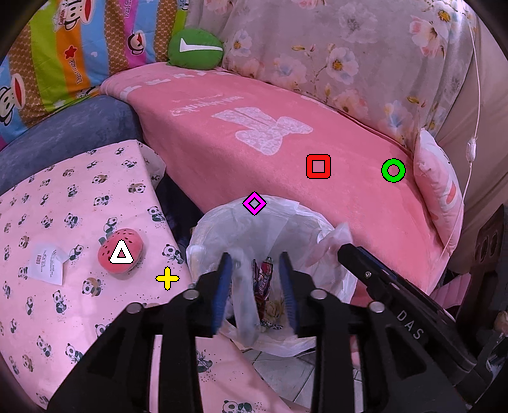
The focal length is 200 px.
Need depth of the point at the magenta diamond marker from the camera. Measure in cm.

34.5 centimeters.

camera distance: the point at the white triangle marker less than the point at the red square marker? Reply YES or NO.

YES.

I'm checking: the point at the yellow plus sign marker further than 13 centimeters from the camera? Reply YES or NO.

YES.

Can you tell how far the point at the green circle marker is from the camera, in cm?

52.8 centimeters.

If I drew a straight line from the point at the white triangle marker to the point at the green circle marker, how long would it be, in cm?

73.6 centimeters.

